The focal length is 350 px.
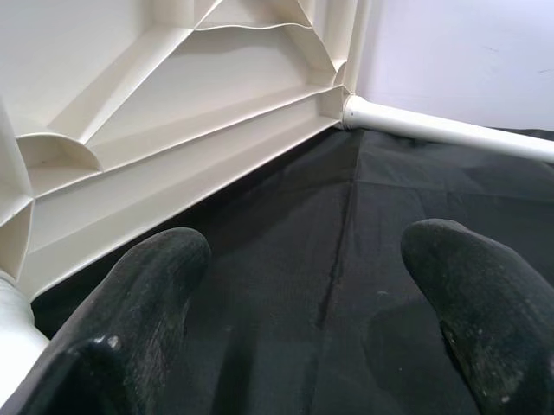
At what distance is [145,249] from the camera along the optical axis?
7.8cm

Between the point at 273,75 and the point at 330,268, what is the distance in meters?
0.183

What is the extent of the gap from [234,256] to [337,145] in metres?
0.257

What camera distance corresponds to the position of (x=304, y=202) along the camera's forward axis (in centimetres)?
32.5

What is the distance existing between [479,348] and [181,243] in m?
0.067

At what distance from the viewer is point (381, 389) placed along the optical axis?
0.553 ft

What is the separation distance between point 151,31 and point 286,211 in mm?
174

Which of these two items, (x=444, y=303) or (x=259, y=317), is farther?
(x=259, y=317)

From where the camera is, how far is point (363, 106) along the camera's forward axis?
17.66 inches

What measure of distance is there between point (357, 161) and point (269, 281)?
231 millimetres

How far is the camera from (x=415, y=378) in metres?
0.174

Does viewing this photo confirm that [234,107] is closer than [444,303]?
No

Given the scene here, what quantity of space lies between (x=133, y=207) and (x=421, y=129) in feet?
1.187

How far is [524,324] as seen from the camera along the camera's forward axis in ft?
0.192

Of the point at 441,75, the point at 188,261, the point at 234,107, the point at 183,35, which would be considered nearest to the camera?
the point at 188,261

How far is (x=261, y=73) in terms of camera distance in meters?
0.303

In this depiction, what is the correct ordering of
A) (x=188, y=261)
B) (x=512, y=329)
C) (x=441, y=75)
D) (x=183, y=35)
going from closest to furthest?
(x=512, y=329)
(x=188, y=261)
(x=183, y=35)
(x=441, y=75)

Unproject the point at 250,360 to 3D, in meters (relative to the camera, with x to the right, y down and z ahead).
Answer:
(-0.013, 0.082, 0.180)

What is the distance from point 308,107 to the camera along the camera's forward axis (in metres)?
0.407

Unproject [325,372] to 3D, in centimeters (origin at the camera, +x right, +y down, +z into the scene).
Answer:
(2.4, 8.6, 17.6)

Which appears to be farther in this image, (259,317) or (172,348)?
(259,317)

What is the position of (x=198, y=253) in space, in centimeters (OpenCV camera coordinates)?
(-2.0, 1.3, 9.0)

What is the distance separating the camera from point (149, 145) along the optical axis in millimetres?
210
